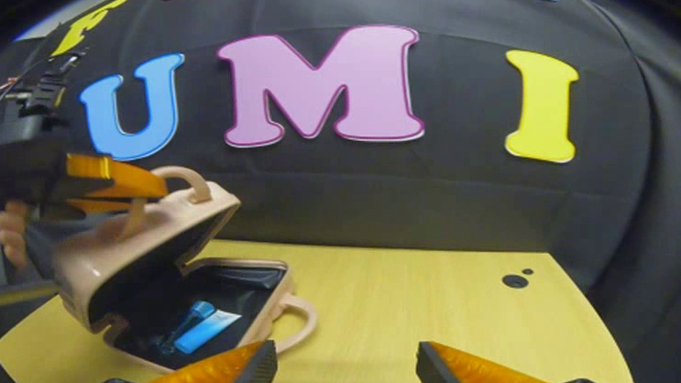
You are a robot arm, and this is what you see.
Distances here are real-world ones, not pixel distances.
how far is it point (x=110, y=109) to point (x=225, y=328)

64.3 cm

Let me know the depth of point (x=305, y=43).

49.7 cm

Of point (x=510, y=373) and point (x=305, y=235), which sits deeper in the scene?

Point (x=305, y=235)

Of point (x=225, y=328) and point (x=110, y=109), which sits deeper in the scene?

Point (x=110, y=109)

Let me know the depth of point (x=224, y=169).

59.2 cm

